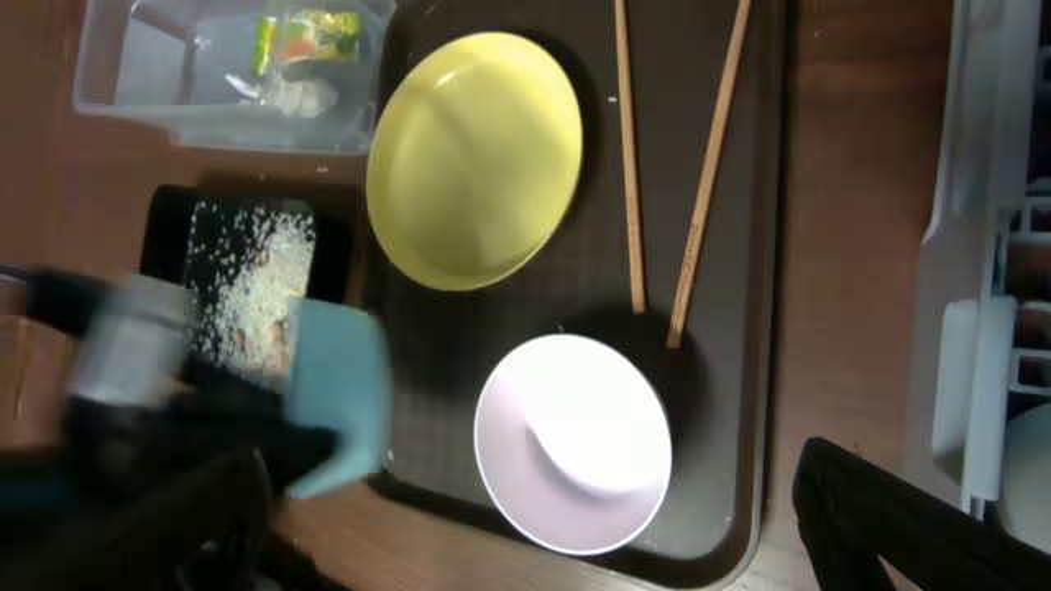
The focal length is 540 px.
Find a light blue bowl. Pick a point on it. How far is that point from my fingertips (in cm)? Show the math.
Where the fingertips would meet: pixel (519, 488), depth ≈ 9.5 cm
Light blue bowl: pixel (337, 394), depth ≈ 27.7 cm
Ahead = object depth - fingertip depth = 27.7 - 9.5 = 18.2 cm
Right of the fingertips ≈ -9.5 cm
Down from the fingertips ≈ 1.8 cm
Distance = √(ahead² + right² + down²) = √(18.2² + (-9.5)² + 1.8²) = 20.6 cm
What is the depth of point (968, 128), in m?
0.203
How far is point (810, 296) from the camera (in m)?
0.283
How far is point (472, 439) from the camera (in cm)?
38.0
